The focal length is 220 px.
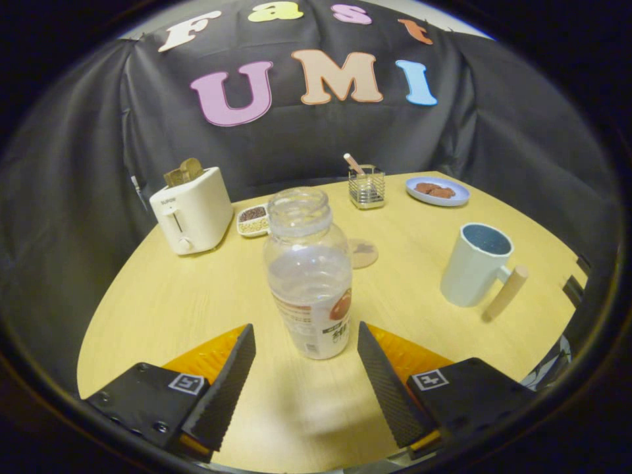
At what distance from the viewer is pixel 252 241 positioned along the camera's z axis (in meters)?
0.430

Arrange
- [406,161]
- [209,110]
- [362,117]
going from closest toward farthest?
[209,110]
[362,117]
[406,161]

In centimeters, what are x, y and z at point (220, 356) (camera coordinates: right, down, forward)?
(-5.1, 7.3, 9.0)

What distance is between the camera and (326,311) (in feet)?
0.450

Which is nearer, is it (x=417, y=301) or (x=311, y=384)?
(x=311, y=384)

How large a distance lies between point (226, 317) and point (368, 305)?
190 mm

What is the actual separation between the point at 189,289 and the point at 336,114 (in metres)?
0.760

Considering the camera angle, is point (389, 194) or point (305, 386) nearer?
point (305, 386)

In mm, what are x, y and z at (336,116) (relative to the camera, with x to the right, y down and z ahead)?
(75, -499, 665)

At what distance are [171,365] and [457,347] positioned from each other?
27.4cm

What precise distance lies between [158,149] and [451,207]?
3.191 feet

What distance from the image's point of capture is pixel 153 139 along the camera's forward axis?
0.533m

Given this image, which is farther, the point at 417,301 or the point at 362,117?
the point at 362,117

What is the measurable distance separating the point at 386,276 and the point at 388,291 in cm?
3.1

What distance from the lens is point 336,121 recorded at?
2.217ft

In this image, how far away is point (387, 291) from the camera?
10.81 inches

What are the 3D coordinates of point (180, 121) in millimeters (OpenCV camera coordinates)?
(-471, -478, 542)

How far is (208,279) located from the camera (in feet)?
1.056

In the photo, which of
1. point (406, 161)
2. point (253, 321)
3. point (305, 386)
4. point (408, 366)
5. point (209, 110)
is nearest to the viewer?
point (408, 366)

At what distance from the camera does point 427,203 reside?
0.521 m

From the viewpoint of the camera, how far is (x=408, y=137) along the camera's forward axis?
0.745 meters

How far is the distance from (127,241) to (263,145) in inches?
24.41

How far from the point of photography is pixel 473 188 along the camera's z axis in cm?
59.7
